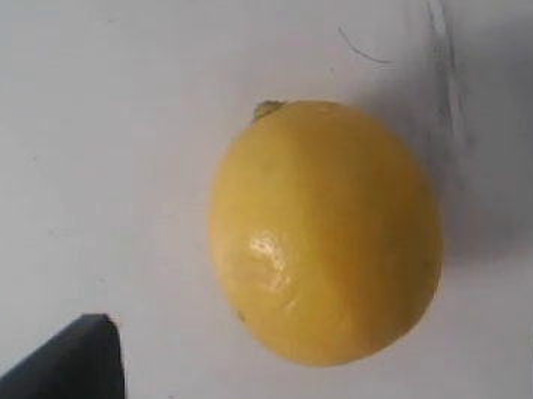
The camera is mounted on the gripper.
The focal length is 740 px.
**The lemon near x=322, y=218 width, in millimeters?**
Approximately 55 mm.

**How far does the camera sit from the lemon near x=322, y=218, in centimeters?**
16.2 cm from the camera.

